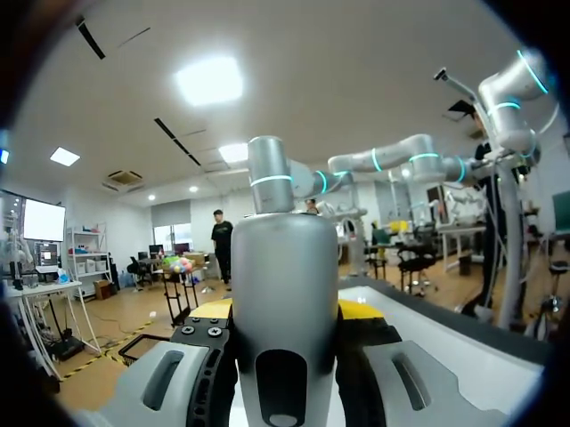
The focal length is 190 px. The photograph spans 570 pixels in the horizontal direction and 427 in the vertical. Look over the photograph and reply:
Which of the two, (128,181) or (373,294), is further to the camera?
(128,181)

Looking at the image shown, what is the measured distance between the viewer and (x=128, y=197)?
366.8cm

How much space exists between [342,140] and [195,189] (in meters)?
3.75

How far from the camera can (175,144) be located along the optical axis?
8.001ft

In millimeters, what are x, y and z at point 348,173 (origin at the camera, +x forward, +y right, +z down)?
(807, 268, -208)

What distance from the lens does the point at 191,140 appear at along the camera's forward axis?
2.50 meters

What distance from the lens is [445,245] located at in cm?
248.1

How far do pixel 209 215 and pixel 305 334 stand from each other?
17.138ft

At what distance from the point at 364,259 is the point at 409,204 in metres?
3.25

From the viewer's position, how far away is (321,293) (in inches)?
2.89

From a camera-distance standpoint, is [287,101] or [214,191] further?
[214,191]

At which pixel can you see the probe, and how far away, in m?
(286, 294), 0.070 m

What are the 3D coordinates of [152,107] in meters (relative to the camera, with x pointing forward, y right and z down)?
(1.452, -1.576, -1.304)

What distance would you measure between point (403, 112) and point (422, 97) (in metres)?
0.47

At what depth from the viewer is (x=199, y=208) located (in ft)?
15.81

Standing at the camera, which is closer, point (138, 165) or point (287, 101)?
point (287, 101)

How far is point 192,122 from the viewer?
2.05 meters

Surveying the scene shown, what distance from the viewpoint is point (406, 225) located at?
14.047 ft
